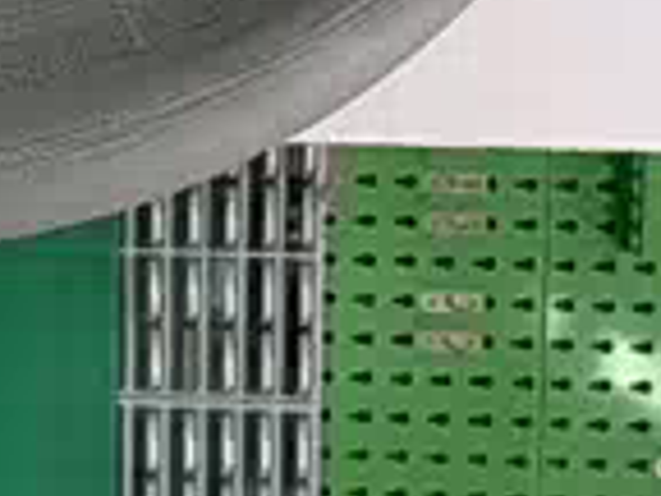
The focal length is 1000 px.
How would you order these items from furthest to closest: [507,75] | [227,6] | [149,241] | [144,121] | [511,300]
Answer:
[511,300] > [149,241] > [507,75] > [227,6] > [144,121]

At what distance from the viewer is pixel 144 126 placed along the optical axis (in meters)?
0.129

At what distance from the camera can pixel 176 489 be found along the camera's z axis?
110.8 centimetres

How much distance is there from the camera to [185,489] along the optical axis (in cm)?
110.8

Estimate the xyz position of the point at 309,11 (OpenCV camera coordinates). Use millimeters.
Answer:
(-3, -33, 136)

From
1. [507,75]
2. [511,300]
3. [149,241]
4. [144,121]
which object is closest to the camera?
[144,121]

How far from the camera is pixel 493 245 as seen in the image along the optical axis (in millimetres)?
1247

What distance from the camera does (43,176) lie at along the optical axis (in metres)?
0.128

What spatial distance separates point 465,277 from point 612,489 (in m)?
0.320

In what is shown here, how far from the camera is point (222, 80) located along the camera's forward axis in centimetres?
13.1

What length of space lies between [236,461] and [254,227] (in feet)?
0.854

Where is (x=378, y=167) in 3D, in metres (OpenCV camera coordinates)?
(0.057, -0.101, 1.237)

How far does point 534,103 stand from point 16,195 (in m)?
0.271

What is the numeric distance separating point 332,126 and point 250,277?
2.401ft

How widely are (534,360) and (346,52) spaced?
116.3cm

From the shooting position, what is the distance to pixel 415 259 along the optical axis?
49.16 inches

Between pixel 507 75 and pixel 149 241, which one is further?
pixel 149 241

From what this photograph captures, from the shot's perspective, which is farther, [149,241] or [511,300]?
[511,300]

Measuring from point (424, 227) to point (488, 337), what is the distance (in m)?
0.159

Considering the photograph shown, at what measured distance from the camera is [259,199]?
1084 mm

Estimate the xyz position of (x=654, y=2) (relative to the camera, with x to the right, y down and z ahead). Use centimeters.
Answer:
(11.8, -9.1, 36.5)

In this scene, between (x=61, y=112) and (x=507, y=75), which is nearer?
(x=61, y=112)

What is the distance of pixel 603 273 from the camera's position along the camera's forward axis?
1247 millimetres
